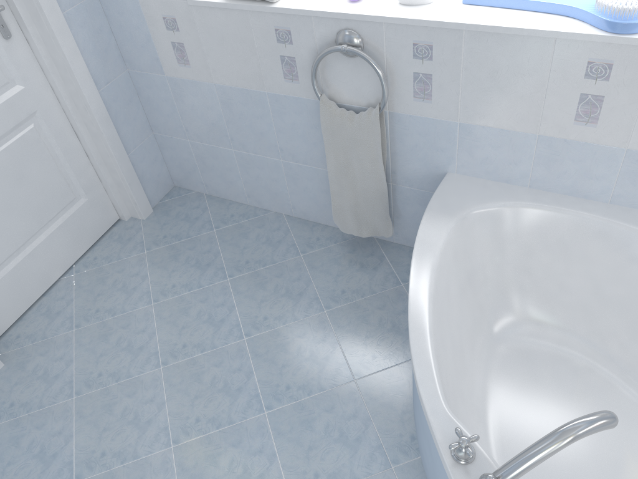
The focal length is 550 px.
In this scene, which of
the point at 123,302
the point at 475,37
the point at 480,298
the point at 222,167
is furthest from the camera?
the point at 222,167

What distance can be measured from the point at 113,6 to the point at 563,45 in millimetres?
1691

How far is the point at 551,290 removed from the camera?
1921 millimetres

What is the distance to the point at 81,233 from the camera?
2572 mm

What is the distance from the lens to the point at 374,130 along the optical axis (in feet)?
6.39

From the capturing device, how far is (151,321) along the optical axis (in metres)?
2.28

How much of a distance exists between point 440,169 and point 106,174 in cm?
153

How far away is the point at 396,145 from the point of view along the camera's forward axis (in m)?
2.04

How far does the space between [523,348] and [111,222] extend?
6.43 ft

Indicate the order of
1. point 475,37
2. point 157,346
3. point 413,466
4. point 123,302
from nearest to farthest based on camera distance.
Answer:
point 475,37
point 413,466
point 157,346
point 123,302

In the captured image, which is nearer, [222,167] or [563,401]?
[563,401]

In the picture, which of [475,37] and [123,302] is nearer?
[475,37]

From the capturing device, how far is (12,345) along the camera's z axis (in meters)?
2.28

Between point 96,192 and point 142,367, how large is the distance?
0.92 metres

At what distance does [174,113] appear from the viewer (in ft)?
8.19

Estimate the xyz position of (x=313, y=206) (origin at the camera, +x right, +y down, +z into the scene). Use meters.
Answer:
(-0.02, -0.15, 2.50)

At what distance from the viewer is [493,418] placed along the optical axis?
1783 millimetres

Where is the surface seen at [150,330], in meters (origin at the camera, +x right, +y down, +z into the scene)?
(-0.69, 0.37, 2.25)

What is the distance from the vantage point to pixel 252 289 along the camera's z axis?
2.33 m

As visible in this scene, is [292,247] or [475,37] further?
[292,247]

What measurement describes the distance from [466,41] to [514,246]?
2.32ft

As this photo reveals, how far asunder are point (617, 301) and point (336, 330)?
971 mm

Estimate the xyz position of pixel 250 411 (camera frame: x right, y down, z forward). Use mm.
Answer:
(-241, 603, 1933)
